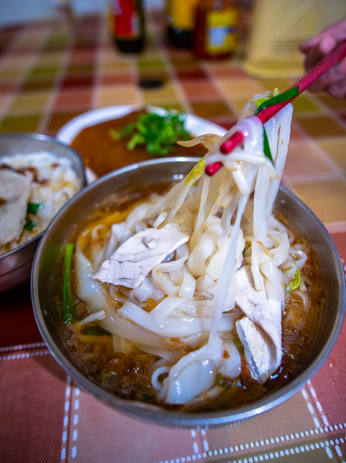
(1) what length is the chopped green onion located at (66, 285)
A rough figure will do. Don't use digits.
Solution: Four centimetres
